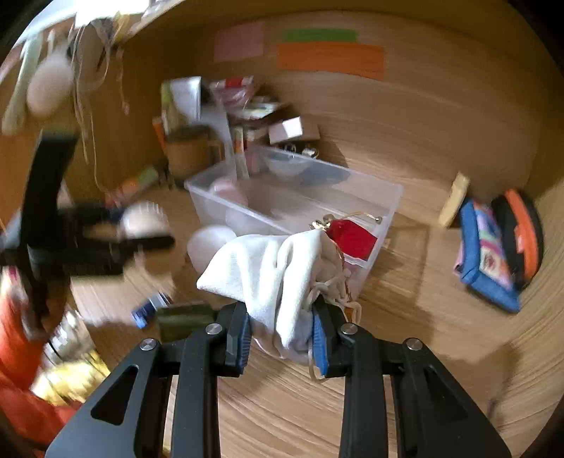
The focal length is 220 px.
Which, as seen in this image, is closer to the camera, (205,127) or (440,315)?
(440,315)

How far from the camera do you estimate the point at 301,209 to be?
34.5 centimetres

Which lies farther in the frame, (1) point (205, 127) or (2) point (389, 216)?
(1) point (205, 127)

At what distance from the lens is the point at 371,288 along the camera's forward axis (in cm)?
23.6

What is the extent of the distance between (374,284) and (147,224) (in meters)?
0.259

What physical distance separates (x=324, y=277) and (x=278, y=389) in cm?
13.2

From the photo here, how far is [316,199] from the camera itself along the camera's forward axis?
0.359 metres

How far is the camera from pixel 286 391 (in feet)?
0.518

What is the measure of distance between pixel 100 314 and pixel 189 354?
258 millimetres

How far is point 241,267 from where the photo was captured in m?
0.103

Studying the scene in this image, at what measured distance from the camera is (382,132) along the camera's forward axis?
325mm

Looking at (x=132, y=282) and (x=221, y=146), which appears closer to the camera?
(x=132, y=282)

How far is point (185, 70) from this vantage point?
40.7 cm

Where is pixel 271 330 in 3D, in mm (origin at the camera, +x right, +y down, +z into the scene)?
(-3, 44, 93)

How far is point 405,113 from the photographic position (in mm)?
278

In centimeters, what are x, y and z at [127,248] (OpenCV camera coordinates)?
(-11.8, 1.1, 14.0)

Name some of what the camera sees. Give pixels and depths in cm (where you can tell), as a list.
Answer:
- blue pencil case [486, 254]
- black-orange case [522, 233]
- white cloth drawstring pouch [268, 268]: 10.2 cm

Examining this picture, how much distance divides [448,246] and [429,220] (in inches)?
2.56
